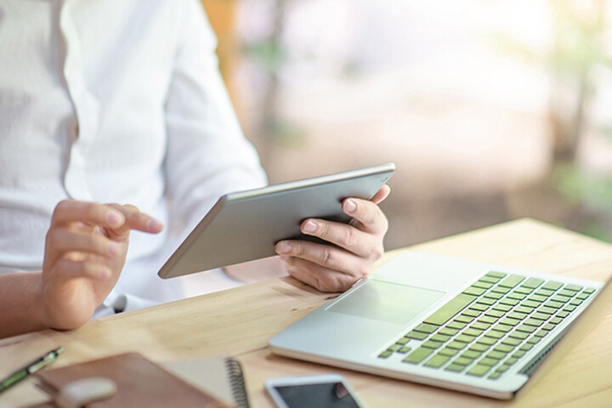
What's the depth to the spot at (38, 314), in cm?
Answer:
102.9 centimeters or so.
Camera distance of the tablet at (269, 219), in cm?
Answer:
It's about 103.0 centimeters away.
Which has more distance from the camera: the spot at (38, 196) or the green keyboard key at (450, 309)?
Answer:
Farther: the spot at (38, 196)
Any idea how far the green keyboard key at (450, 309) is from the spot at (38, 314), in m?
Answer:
Approximately 0.365 meters.
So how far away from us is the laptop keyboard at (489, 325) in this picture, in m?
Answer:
The depth is 0.986 meters.
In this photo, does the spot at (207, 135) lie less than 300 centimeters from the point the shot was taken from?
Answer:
yes
